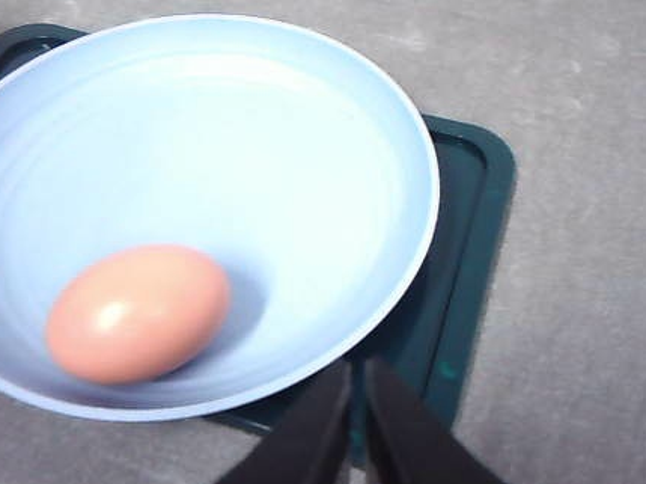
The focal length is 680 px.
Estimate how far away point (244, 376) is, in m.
0.23
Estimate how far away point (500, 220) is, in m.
0.28
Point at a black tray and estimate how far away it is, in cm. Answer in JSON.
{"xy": [423, 338], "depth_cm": 25.3}
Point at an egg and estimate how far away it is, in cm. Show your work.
Location: (146, 308)
Edges: (108, 256), (166, 371)
Size in pixels = sqrt((166 - 108)^2 + (371 - 256)^2) = 129 px
Actual size: about 4.3 cm
Distance from the camera = focal length * actual size / size in pixels = 680 * 4.3 / 129 = 22.7 cm
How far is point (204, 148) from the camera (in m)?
0.30
